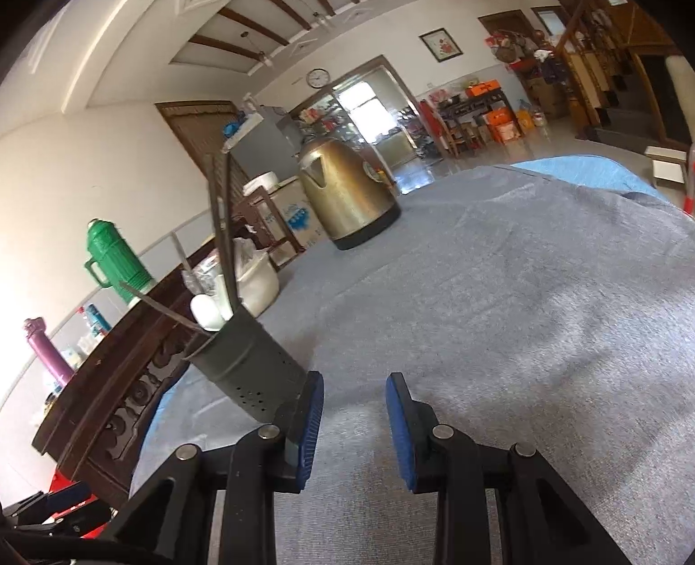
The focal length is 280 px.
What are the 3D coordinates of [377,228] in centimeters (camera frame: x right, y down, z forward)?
(5.4, -10.1, 50.6)

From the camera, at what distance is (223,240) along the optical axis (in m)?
0.201

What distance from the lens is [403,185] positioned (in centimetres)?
366.8

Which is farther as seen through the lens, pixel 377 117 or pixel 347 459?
pixel 377 117

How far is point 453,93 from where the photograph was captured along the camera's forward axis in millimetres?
3252

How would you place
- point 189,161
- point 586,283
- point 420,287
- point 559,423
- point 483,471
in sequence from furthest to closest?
point 189,161, point 420,287, point 586,283, point 559,423, point 483,471

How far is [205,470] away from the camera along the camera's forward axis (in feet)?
0.193

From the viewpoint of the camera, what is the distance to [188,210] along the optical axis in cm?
203.1

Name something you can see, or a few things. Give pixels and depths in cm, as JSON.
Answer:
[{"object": "holder", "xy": [246, 371], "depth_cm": 21.7}]

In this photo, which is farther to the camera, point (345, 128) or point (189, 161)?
point (345, 128)

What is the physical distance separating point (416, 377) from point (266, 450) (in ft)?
0.462

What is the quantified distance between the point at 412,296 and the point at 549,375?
16.8 centimetres

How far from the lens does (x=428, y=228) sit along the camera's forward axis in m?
0.398

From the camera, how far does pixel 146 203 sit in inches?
64.99

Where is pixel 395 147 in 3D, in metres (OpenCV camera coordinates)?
(0.820, -2.385, 4.422)

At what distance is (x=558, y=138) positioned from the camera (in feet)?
6.980

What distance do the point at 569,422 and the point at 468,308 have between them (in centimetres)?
13.0

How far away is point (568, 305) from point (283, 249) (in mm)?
1650
